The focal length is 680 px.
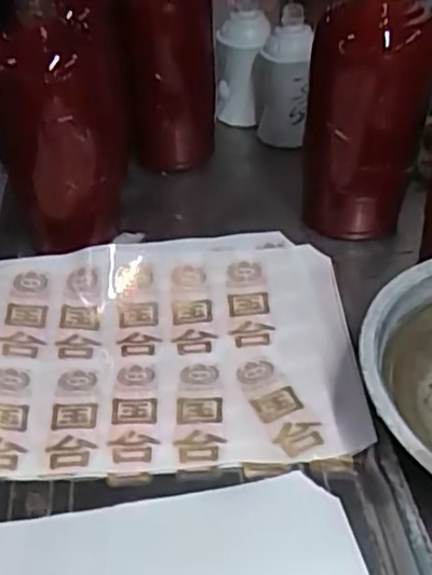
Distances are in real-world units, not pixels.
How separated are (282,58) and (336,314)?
13.45 inches

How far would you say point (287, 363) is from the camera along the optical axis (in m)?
0.448

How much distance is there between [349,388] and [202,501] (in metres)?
0.114

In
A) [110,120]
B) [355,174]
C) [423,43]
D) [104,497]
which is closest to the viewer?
[104,497]

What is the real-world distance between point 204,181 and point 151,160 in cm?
6.8

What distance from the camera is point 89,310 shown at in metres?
0.482

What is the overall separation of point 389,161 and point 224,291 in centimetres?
16.5

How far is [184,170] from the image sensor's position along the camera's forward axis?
671 mm

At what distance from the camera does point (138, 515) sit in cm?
36.4

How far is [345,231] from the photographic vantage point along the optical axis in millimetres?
565

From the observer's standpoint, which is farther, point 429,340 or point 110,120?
point 110,120

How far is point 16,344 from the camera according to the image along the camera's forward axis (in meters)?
0.456

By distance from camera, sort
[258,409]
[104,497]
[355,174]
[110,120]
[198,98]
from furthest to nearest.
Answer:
[198,98] > [110,120] > [355,174] > [258,409] > [104,497]

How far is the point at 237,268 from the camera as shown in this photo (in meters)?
0.510

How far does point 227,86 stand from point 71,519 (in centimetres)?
50.8

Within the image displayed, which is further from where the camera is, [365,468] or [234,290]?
[234,290]

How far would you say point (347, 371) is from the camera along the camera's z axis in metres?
0.424

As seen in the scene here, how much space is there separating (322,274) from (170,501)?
0.213 m

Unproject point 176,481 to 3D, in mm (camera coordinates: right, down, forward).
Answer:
(-22, 110, 382)

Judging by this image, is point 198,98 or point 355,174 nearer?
point 355,174

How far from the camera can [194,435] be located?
0.406 meters

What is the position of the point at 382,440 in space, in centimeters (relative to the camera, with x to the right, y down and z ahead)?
(9.1, 8.4, 37.8)

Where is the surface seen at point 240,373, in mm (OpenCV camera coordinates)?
(16, 56, 445)
